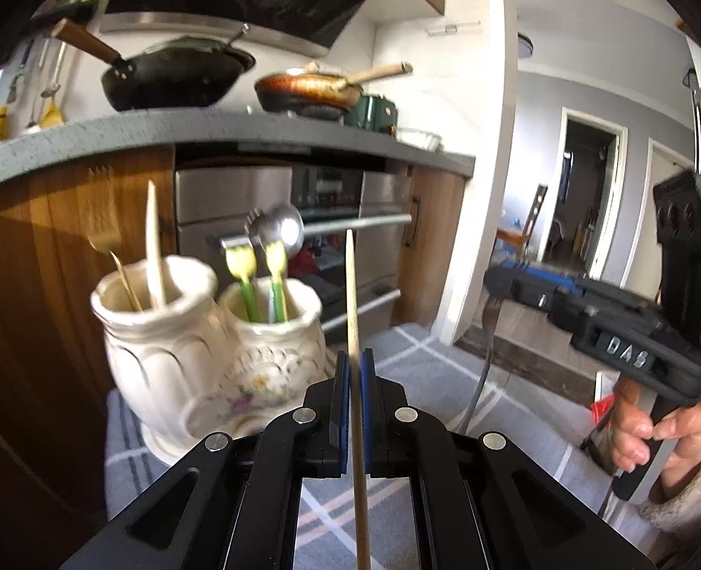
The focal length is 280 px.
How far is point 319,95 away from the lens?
0.613m

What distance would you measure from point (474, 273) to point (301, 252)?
851 mm

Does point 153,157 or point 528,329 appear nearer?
point 153,157

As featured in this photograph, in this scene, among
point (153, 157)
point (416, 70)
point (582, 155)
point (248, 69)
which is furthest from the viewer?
point (582, 155)

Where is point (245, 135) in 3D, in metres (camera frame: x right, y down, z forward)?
(-0.146, -0.208, 0.335)

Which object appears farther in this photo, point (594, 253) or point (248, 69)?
point (594, 253)

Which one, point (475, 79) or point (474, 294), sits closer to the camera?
point (475, 79)

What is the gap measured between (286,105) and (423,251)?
624 mm

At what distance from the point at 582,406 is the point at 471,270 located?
830 mm

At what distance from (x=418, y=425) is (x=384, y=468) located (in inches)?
0.63

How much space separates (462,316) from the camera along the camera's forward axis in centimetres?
123.6

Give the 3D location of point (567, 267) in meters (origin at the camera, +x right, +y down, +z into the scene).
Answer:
(2.910, -0.258, 3.008)

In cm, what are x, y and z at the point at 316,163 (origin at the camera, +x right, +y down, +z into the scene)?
(-7.9, -27.8, 60.7)

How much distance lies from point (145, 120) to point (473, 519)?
0.404 metres

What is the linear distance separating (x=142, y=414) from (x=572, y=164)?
18.247 feet

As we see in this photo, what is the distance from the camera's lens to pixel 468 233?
1.076m

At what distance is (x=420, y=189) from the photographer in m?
0.779

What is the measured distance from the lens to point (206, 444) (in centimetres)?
6.2

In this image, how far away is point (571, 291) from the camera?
0.375 ft

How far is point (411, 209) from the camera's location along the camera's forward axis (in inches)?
30.67

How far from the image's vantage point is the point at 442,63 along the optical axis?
90.3 cm

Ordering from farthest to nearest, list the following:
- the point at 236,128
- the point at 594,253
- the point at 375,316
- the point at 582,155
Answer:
1. the point at 582,155
2. the point at 594,253
3. the point at 375,316
4. the point at 236,128

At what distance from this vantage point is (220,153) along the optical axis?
439 mm
